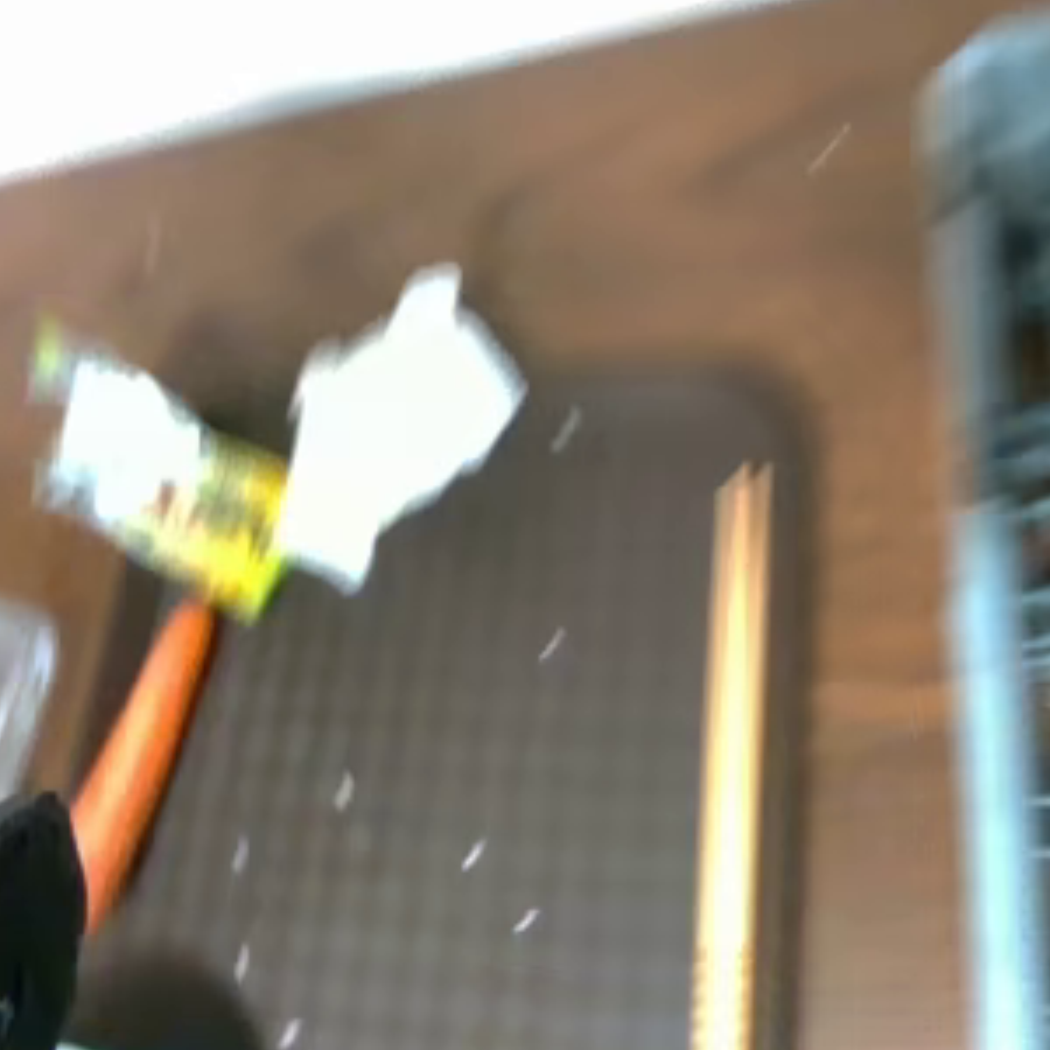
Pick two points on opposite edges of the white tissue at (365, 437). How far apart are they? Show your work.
Physical size ≈ 12.3 cm
Endpoints: (277, 529), (477, 323)
Size in the image = √((477 - 277)² + (529 - 323)²) = 287 px
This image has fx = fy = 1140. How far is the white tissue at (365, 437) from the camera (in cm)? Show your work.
Distance from the camera = focal length · physical size / size in the image = 1140 · 12.3 / 287 = 48.9 cm
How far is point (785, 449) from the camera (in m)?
0.440
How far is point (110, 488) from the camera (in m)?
0.488
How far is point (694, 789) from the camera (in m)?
0.403
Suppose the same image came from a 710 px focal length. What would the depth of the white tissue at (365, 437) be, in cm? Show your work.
Distance from the camera = focal length · physical size / size in the image = 710 · 12.3 / 287 = 30.4 cm
